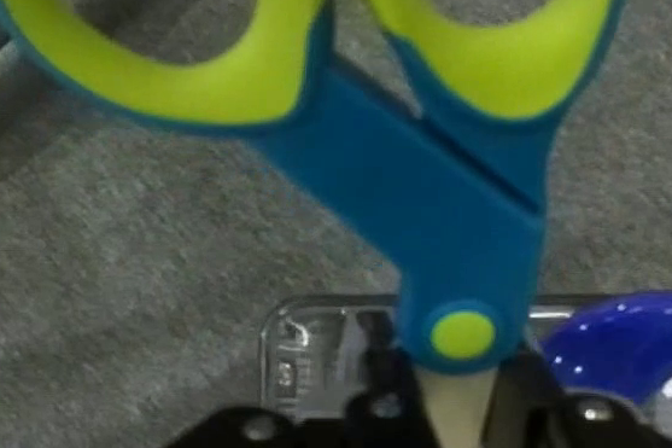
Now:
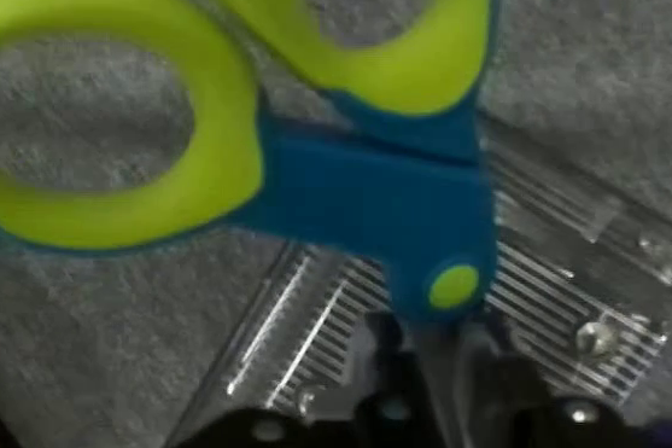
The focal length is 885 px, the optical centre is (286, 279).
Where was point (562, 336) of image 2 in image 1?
out of view
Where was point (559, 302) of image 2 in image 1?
hidden
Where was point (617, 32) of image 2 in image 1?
hidden
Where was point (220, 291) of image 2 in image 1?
out of view
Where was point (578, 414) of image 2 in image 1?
on the gripper
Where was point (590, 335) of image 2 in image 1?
out of view
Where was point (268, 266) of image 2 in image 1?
out of view
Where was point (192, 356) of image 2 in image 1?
out of view
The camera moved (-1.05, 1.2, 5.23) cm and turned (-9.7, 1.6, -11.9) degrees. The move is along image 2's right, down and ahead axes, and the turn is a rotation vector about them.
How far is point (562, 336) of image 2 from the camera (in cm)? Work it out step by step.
Match in image 1: out of view, so can't triangulate
Estimated depth ≈ 22.3 cm
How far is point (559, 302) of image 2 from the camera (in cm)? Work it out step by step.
Match in image 1: hidden, so can't triangulate
Estimated depth ≈ 22.2 cm
